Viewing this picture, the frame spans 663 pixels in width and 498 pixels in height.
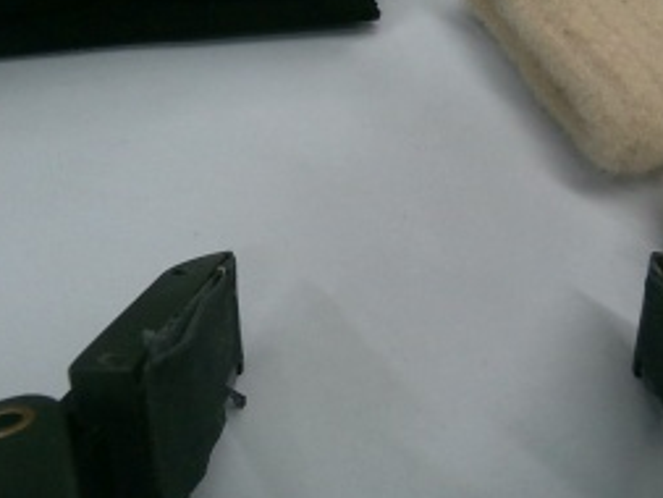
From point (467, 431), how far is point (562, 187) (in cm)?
5.8

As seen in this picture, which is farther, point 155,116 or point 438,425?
point 155,116

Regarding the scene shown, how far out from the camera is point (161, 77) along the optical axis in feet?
0.49

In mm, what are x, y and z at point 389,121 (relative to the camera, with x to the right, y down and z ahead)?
(14, -30, 135)

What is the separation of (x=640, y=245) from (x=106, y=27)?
14.0 centimetres

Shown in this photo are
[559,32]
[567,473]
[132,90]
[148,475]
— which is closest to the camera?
[148,475]

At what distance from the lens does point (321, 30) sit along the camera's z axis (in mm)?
153

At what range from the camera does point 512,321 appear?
0.11 m

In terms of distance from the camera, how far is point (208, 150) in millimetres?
135

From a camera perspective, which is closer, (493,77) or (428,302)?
(428,302)

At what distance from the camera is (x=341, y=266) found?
0.12m

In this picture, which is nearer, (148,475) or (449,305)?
(148,475)

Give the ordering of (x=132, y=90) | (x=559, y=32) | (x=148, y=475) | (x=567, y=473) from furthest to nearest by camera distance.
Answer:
(x=132, y=90) → (x=559, y=32) → (x=567, y=473) → (x=148, y=475)

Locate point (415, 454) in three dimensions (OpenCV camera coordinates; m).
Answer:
(0.015, 0.035, 0.096)

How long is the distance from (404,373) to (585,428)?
0.109 ft

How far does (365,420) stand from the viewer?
100 mm

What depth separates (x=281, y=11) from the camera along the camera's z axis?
0.497 ft

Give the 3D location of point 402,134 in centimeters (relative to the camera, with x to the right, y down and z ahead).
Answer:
(1.7, -2.7, 13.3)

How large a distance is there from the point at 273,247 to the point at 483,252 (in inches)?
1.71

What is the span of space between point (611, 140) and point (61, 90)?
5.13 inches

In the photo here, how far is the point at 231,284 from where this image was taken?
3.49 inches

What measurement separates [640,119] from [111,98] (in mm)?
122

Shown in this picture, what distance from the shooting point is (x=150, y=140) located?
138 millimetres
